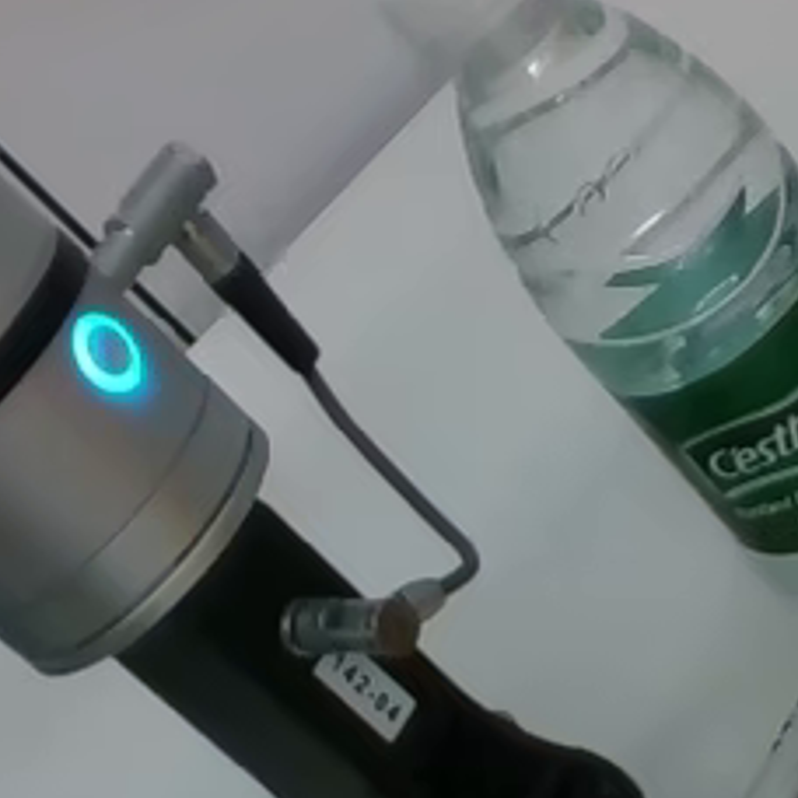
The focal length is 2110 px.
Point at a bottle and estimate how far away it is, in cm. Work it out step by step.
Position in the image: (656, 218)
Endpoints: (567, 339), (788, 162)
Span in pixels = √((788 - 567)² + (339 - 162)²) = 283 px
Real span ≈ 5.6 cm
Distance from the camera = focal length × real span / span in pixels = 2110 × 5.6 / 283 = 41.8 cm
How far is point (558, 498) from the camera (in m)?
0.599
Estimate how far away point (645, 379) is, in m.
0.436
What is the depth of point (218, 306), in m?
0.853
